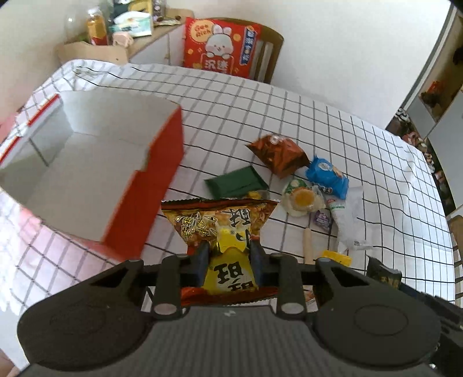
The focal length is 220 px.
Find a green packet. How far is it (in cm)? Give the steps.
Position in the image: (237, 184)
Edges: (209, 193), (260, 176)
Apparent span = √((260 - 209)² + (193 - 176)²) = 54 px
True span ≈ 8.6 cm
Distance = focal length · true span / apparent span = 220 · 8.6 / 54 = 35.0 cm
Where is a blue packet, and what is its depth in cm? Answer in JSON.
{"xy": [327, 177], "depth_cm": 33.2}
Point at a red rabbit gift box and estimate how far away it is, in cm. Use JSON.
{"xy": [220, 46], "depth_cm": 84.0}
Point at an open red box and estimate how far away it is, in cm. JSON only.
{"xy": [95, 162], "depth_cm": 33.6}
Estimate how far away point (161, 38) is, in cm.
65.5
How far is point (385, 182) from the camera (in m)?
0.397
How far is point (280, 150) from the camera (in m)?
0.334
